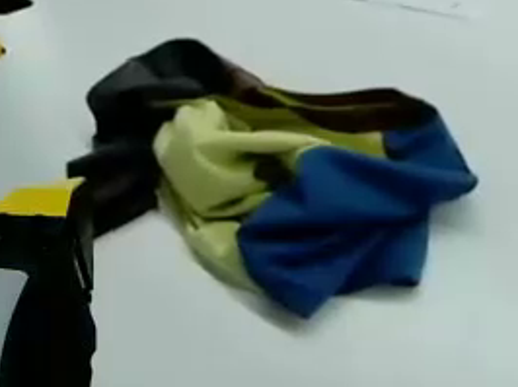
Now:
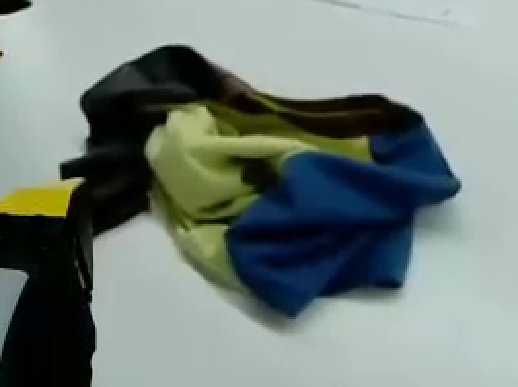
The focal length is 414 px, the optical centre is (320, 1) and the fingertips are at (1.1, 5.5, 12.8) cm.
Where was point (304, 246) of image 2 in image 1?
[317, 244]
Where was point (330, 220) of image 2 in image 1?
[343, 218]
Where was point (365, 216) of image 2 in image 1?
[379, 213]
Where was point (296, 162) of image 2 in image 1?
[309, 158]
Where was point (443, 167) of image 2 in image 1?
[459, 163]
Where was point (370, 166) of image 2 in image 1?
[384, 161]
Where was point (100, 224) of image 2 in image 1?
[102, 224]
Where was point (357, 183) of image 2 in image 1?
[371, 179]
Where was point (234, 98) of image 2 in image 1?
[244, 92]
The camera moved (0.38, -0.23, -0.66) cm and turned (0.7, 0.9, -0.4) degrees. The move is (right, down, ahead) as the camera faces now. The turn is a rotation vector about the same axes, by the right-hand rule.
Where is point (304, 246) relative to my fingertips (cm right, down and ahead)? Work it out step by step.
Match in image 1: (317, 244)
Lens distortion: too large to triangulate
Estimated depth ~ 21.5 cm
Right of the camera ~ -1.0 cm
Down from the camera ~ 14.5 cm
Offset = (right, down, depth) - fingertips = (-1.0, 14.5, 21.5) - (1.1, 5.5, 12.8) = (-2.1, 9.0, 8.7) cm
Between the fingers? no
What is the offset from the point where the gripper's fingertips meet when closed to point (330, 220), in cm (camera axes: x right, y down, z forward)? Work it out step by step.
Match in image 1: (343, 218)
Lens distortion: too large to triangulate
Estimated depth ~ 22.5 cm
Right of the camera ~ 0.6 cm
Down from the camera ~ 13.3 cm
Offset = (right, down, depth) - fingertips = (0.6, 13.3, 22.5) - (1.1, 5.5, 12.8) = (-0.5, 7.8, 9.7) cm
Between the fingers? no
